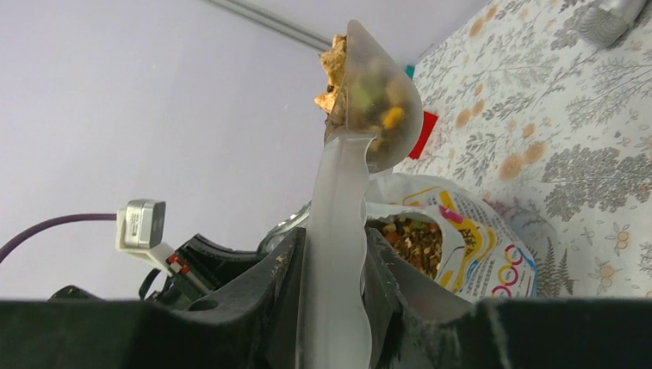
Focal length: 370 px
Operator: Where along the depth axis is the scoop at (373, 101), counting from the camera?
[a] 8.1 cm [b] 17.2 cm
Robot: [b]
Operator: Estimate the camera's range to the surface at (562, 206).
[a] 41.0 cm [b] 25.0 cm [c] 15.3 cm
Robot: [a]
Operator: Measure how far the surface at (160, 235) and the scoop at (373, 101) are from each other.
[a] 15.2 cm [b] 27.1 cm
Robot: [b]
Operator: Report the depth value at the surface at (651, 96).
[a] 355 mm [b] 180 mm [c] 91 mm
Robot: [a]
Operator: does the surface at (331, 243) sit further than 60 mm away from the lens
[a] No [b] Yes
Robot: [b]
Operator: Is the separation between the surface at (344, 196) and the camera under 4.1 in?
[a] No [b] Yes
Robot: [a]
